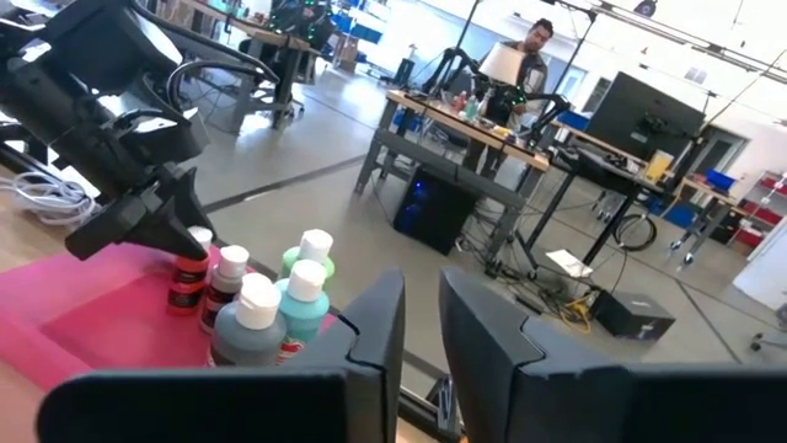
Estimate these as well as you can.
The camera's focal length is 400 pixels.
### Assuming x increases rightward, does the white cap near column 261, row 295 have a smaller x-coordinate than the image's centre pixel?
Yes.

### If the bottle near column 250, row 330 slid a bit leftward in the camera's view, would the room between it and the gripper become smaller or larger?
Larger.

